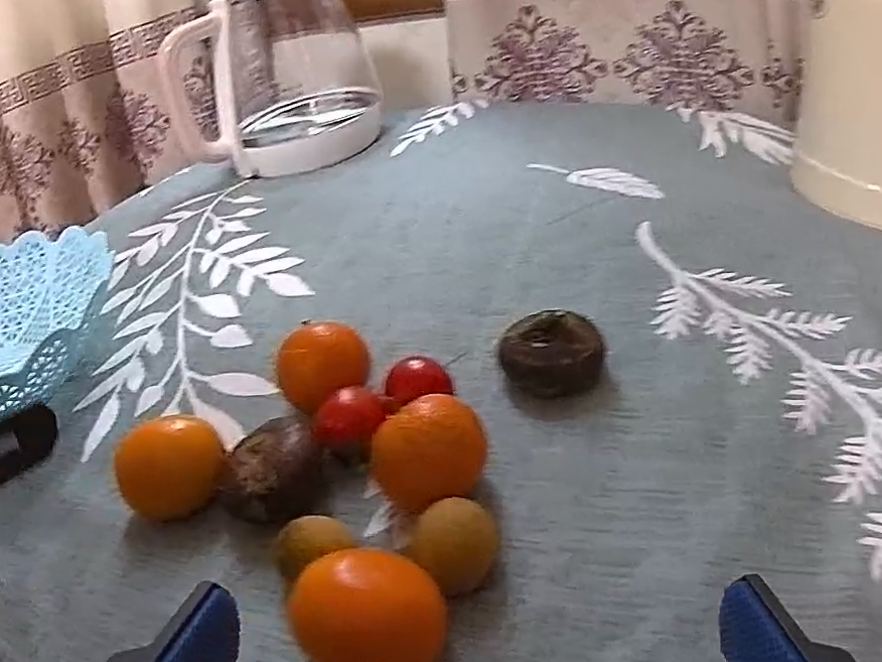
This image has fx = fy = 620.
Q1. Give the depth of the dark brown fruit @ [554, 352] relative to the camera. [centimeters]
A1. 23.6

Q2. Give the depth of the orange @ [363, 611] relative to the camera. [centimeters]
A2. 14.8

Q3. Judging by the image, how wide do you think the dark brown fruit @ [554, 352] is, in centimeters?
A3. 4.2

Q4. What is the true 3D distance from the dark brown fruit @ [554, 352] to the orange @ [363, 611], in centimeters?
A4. 12.7

